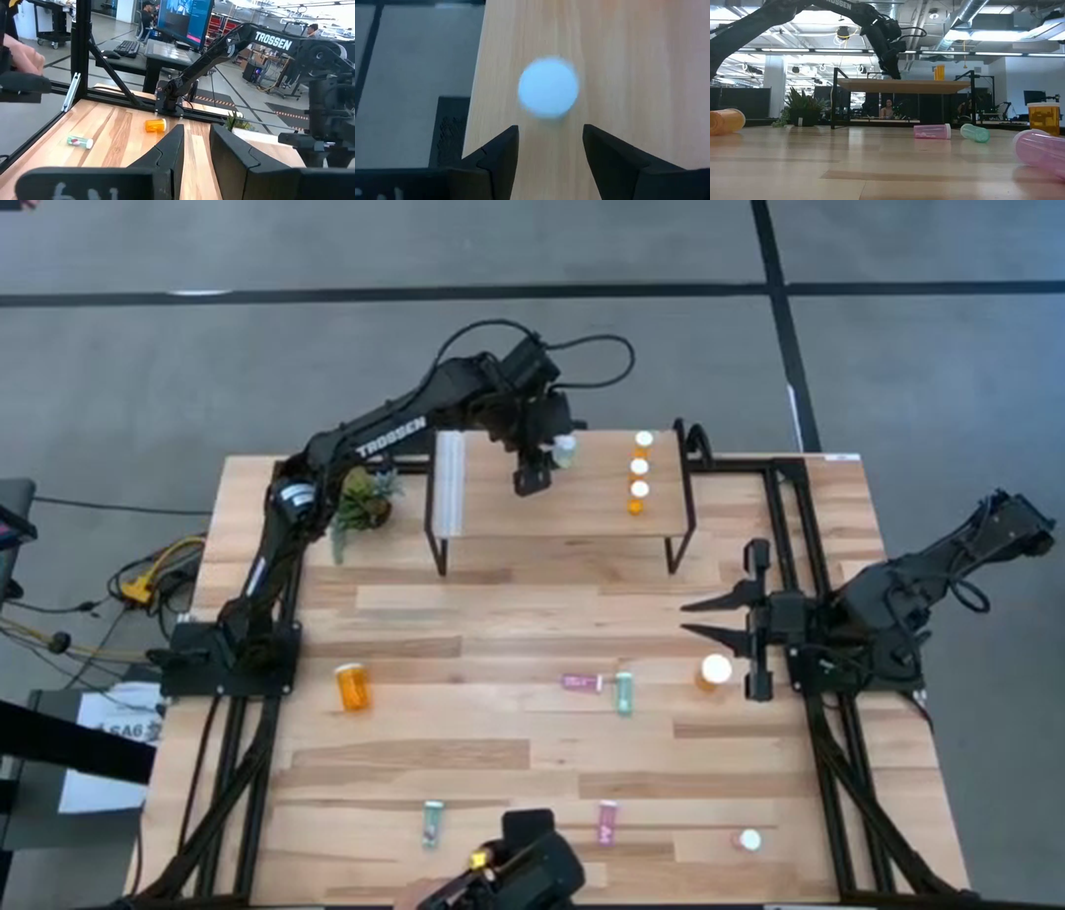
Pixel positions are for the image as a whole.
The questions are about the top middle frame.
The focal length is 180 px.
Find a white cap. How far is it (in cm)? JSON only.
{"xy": [548, 95], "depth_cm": 7.3}
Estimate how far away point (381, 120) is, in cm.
121.1
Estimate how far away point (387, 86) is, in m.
1.256
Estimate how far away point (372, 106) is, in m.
1.237
